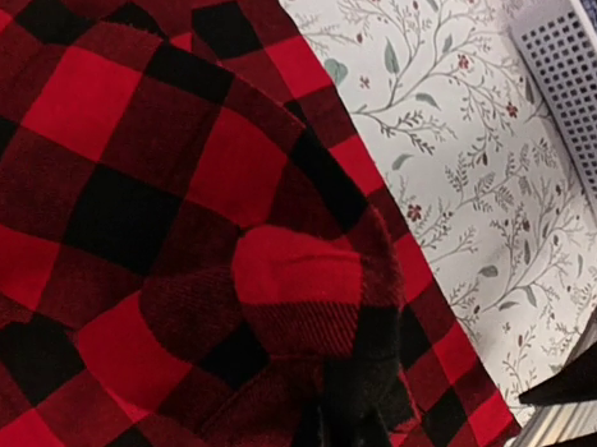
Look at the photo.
what depth is pixel column 304, row 86 at
Measure in millimeters.
268 millimetres
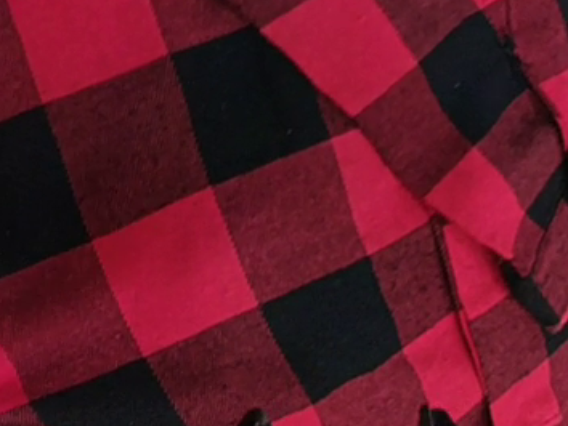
what depth is pixel column 137, row 356 at
Measure in millimeters.
160 millimetres
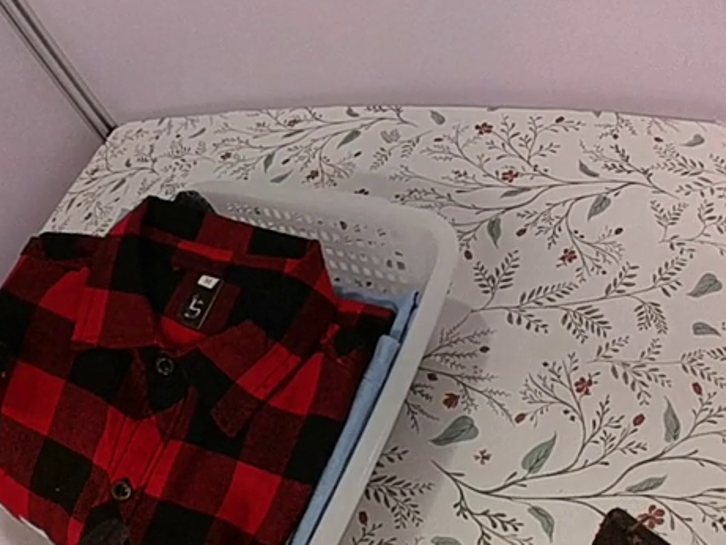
what depth is pixel column 129, row 400 at
Measure in millimeters.
298 millimetres
